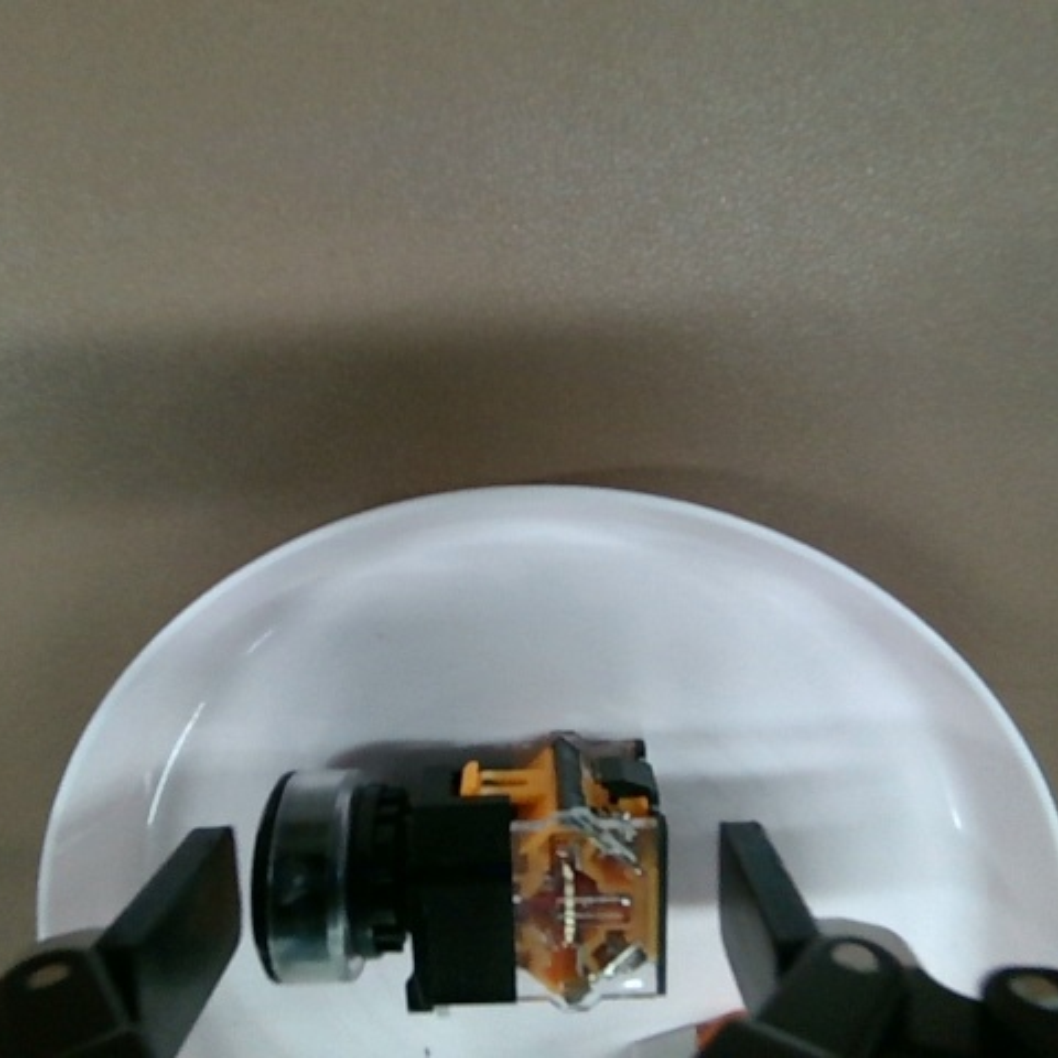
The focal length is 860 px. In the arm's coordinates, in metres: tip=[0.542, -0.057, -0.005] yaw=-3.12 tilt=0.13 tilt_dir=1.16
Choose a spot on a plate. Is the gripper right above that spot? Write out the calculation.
Plate: pixel (796, 704)
Where the gripper would land: (477, 842)
Error right in the image ≈ 0.059 m
Error up in the image ≈ 0.030 m
Image right, in the arm's axes = (cos(yaw), sin(yaw)) = (cos(-3.12), sin(-3.12)) = (-1.000, -0.022)
Image up, in the arm's axes = (-sin(yaw), cos(yaw)) = (0.022, -1.000)
Move = error right × image right + error up × image up = 0.059 × (-1.000, -0.022) + 0.030 × (0.022, -1.000) = (-0.058, -0.031) m
Goal = tip + move = (0.542, -0.057) + (-0.058, -0.031) = (0.484, -0.088) m
Length of the move = √((-0.058)² + (-0.031)²) = 0.066 m
Lined up (within 0.02 m)? 0.066 ≥ 0.02, so no
